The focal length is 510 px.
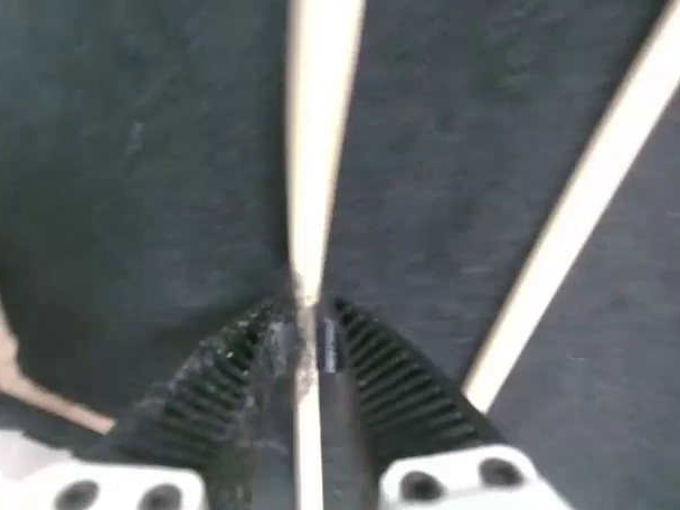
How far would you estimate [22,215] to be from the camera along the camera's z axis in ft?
0.390

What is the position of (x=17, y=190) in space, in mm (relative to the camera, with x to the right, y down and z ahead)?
(-74, -15, 116)

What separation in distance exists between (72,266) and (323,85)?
0.075 meters

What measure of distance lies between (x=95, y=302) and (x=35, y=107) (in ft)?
0.157

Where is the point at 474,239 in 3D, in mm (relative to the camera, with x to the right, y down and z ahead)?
(32, -4, 121)

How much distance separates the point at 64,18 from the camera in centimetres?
10.0

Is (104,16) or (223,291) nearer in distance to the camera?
(104,16)

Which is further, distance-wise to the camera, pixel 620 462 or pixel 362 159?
pixel 620 462

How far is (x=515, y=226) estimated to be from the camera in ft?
0.393

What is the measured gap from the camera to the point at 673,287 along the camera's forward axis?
0.419 feet

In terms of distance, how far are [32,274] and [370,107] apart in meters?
0.092

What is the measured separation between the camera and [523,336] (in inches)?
5.23

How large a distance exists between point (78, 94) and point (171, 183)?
0.026 meters

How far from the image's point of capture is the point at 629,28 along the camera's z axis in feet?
0.332

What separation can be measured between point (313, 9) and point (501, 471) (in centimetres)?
8.6

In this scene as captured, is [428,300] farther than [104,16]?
Yes

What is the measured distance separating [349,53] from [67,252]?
81 mm

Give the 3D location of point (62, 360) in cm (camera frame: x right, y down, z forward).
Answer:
(-7.6, 2.9, 13.9)

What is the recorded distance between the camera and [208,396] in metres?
0.094

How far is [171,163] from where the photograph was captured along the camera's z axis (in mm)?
112

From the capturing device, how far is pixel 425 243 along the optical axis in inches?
4.76
